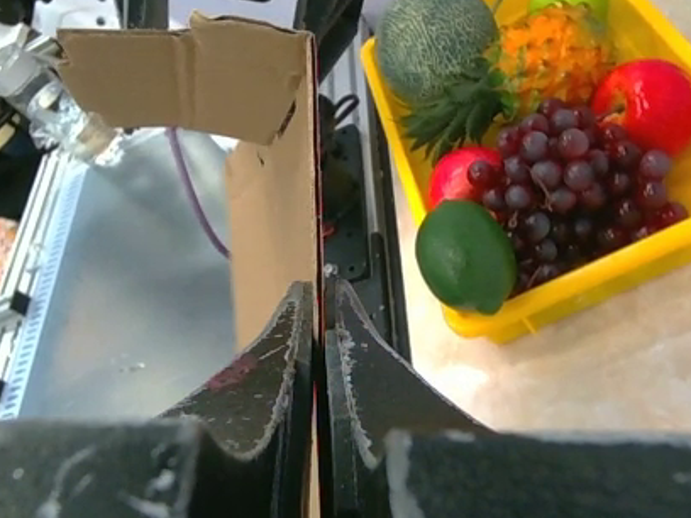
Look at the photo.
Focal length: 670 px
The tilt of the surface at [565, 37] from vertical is 62 deg.
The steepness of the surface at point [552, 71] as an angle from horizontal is 48 deg.
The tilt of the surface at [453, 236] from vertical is 79 deg.
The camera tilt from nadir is 43 deg.
